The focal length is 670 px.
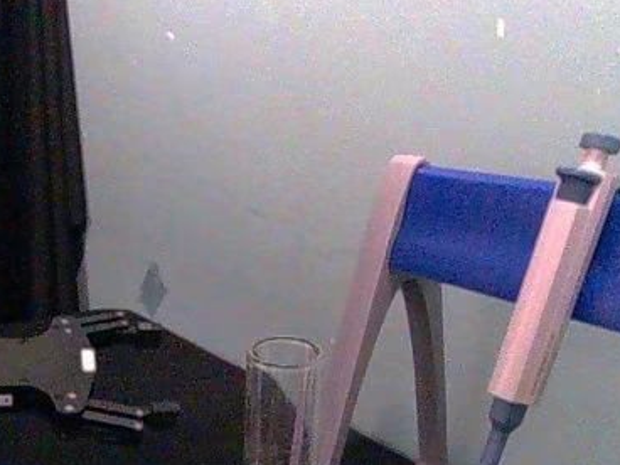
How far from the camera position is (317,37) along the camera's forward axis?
0.631 meters

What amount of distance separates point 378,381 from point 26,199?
646 millimetres

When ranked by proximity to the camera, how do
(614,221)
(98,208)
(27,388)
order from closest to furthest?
(614,221)
(27,388)
(98,208)

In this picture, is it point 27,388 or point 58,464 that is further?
point 58,464

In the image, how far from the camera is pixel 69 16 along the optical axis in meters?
0.980

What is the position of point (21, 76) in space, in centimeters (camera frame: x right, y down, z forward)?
(-42.7, -23.1, 96.2)

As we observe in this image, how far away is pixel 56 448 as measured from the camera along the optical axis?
0.551 meters

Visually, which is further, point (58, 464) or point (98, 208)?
point (98, 208)

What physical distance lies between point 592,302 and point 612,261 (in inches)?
0.86

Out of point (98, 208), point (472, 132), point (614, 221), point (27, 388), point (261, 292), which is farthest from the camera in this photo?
point (98, 208)

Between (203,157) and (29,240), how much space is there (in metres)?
0.386

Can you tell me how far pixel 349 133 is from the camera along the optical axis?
2.018 ft

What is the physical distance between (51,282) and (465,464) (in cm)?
72.3

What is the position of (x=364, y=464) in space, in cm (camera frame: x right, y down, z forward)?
(4.8, 20.5, 58.0)

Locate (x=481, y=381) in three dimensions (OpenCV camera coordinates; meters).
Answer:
(0.136, 0.120, 0.537)

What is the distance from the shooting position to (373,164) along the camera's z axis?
23.58 inches

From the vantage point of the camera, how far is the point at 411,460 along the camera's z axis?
0.595 m

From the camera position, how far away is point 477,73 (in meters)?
0.516

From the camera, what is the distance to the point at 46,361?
1.321ft

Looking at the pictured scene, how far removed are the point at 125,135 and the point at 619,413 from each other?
692 millimetres

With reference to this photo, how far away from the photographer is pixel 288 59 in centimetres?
66.1

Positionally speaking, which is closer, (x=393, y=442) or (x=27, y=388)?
(x=27, y=388)

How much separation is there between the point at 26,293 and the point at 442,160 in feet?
2.449
